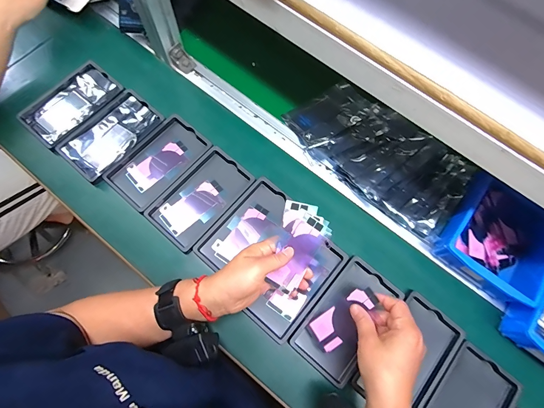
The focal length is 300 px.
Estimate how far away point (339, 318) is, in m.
0.400
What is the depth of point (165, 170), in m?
0.490
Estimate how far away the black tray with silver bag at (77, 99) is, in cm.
52.0
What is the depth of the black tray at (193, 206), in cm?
48.4
